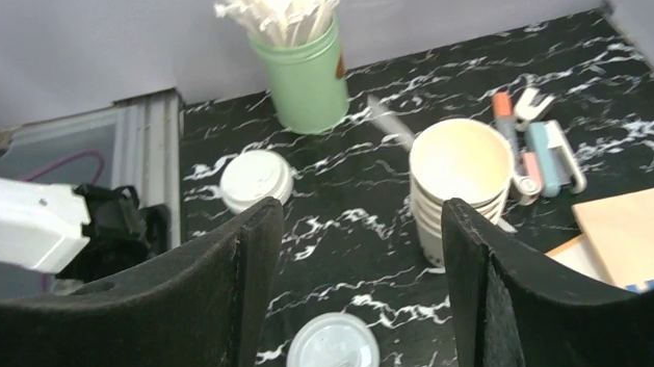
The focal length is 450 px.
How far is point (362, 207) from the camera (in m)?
0.567
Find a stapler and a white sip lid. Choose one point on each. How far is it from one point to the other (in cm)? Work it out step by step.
Stapler: pixel (545, 135), depth ~ 58.3 cm
White sip lid: pixel (334, 361), depth ~ 45.6 cm
Difference in the image plane ~ 35.0 cm
Depth difference = 58.3 - 45.6 = 12.7 cm
Distance = sqrt(difference in the image plane**2 + depth difference**2) = sqrt(35.0**2 + 12.7**2) = 37.2 cm
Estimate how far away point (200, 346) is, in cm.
8.1
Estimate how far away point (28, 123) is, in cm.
66.6
